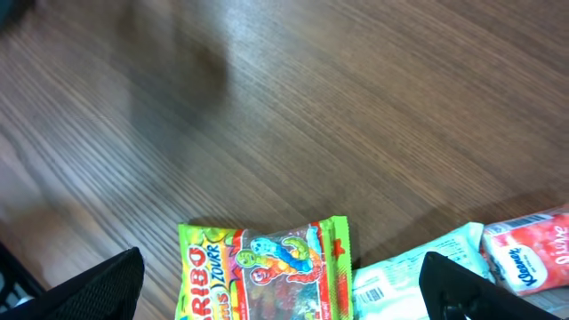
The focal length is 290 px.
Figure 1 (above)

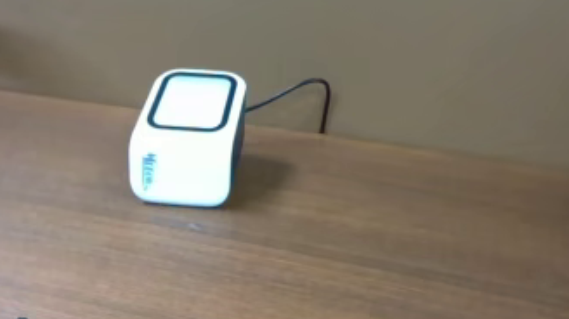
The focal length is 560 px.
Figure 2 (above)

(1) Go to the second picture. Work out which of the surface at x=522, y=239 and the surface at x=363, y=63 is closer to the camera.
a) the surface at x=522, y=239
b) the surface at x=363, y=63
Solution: a
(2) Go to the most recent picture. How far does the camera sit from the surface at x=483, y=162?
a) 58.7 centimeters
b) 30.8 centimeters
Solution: a
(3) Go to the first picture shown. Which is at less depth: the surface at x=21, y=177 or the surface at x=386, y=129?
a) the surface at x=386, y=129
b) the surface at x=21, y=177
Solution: a
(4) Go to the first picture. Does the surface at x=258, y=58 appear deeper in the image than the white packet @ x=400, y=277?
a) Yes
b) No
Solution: a
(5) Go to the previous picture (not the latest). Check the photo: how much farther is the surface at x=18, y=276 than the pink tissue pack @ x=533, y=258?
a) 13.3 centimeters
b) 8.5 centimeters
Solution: a
